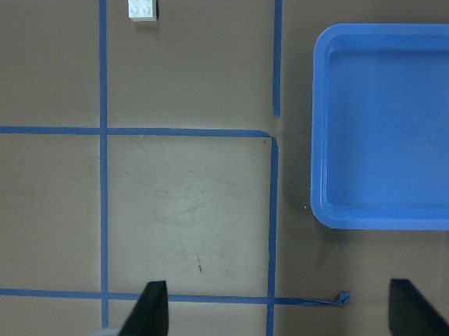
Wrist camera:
Is the blue tray at column 407, row 96 closer to the image's right edge than to its left edge?
Yes
If you kept only the pixel columns with index above width / 2, would the white block at column 141, row 4 still be visible?
No
